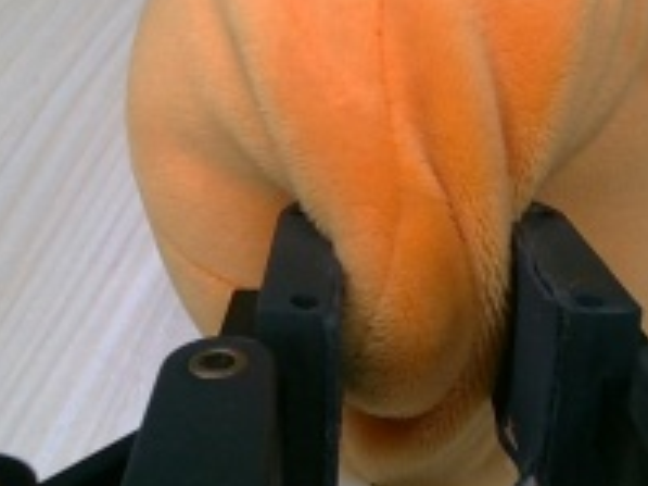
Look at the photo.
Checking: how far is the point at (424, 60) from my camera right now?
The point at (424, 60) sits about 8.1 centimetres away.
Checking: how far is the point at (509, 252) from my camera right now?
The point at (509, 252) sits about 8.7 centimetres away.
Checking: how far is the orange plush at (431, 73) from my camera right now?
The orange plush at (431, 73) sits about 8.1 centimetres away.
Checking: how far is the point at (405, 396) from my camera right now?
The point at (405, 396) sits about 8.9 centimetres away.
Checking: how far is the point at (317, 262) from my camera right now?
The point at (317, 262) sits about 8.4 centimetres away.
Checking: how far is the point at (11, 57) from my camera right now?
The point at (11, 57) sits about 29.5 centimetres away.
